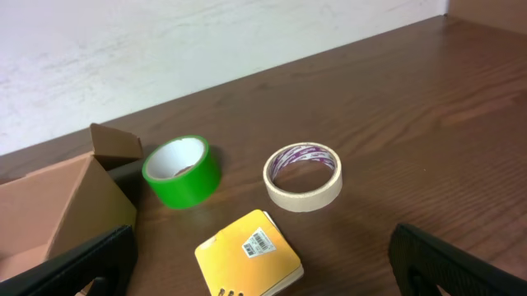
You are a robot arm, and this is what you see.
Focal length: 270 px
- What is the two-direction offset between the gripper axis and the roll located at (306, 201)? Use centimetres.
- right 4.6 centimetres, down 9.6 centimetres
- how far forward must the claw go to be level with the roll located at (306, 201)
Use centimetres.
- 15.7 centimetres
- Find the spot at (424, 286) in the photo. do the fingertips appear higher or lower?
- higher
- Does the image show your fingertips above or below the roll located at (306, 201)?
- below
